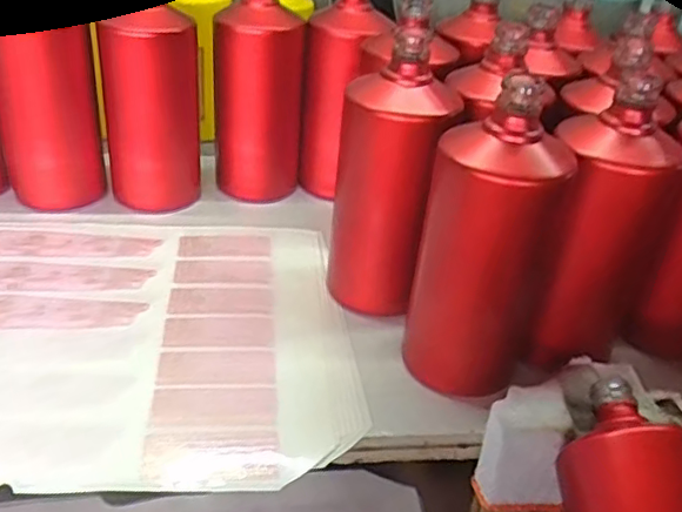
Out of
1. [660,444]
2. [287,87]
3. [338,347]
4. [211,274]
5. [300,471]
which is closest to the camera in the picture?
[660,444]

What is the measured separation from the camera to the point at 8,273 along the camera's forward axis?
0.527 m

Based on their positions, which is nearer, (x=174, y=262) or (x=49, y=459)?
(x=49, y=459)

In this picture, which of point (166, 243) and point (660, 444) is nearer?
point (660, 444)

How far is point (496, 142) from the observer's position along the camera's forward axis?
0.390 m

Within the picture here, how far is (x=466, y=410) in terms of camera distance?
451mm

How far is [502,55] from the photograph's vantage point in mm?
482

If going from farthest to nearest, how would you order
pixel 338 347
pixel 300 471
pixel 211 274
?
pixel 211 274 > pixel 338 347 > pixel 300 471

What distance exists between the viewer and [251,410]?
43.4 cm

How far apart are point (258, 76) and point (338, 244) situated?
186mm

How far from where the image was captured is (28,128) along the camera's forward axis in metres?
0.580

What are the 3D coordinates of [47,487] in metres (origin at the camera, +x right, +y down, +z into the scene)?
(-0.162, 0.128, 0.378)

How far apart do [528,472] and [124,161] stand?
42.8 centimetres

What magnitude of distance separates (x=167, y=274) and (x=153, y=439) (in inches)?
6.66

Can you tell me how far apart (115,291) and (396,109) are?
0.250 metres

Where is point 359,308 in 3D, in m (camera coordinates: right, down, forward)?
(0.014, 0.040, 0.529)

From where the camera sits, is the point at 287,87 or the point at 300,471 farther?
the point at 287,87

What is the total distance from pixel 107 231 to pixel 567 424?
39.9 centimetres

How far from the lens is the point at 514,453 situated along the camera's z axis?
1.358ft

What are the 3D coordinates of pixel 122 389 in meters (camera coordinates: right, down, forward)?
(-0.139, 0.085, 0.436)

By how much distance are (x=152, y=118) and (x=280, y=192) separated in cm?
14.3

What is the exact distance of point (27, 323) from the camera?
478 millimetres

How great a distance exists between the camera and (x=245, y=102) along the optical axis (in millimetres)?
622
